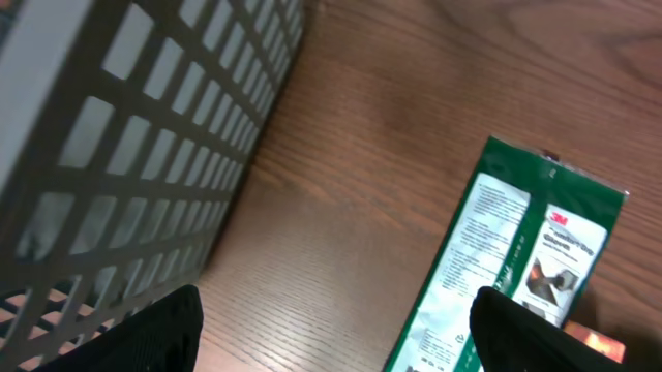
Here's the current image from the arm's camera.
the grey basket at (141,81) lateral offset relative to the gripper (mm; count right as positive) = -75
the packet at (534,220) L/R of the fingertips = right
end effector to the packet at (534,220) axial (mm) = 199
the grey basket vertical displacement from TCP boresight, wrist camera (mm; count down as positive) = -52
